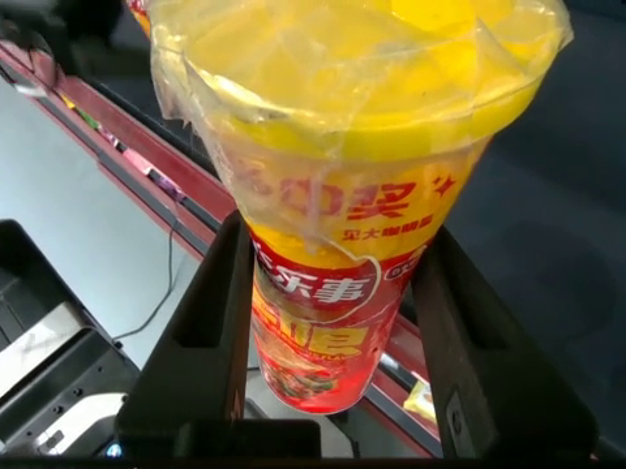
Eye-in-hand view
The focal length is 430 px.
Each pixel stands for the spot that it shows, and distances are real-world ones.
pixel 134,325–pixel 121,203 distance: 0.50 m
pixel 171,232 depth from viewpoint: 1.44 m
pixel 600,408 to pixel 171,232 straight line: 1.37 m
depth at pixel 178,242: 1.43 m
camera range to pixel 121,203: 1.63 m
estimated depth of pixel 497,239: 0.29 m
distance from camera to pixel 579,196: 0.29 m
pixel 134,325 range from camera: 1.40 m
